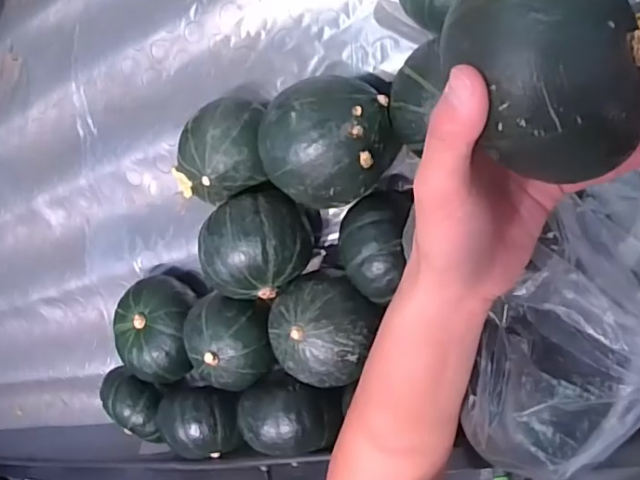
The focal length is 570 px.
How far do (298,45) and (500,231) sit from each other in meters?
0.30

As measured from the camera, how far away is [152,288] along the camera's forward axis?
541 millimetres

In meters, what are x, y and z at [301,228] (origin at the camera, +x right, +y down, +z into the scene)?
(-0.015, -0.009, 0.444)

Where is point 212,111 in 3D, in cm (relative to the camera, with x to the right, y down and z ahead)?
(-9.0, -10.0, 45.0)

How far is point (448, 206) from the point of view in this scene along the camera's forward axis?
0.698ft

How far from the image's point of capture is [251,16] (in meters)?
0.50

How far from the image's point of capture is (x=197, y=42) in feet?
1.72

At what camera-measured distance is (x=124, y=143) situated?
1.884 ft

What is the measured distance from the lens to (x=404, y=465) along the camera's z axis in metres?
0.31

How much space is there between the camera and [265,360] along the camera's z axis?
1.543 feet

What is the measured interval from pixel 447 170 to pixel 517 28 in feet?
0.19

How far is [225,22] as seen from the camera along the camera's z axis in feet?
1.67

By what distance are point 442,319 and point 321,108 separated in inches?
7.87

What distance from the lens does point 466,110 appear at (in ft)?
0.59

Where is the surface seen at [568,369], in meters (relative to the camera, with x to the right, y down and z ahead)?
(0.122, 0.066, 0.262)
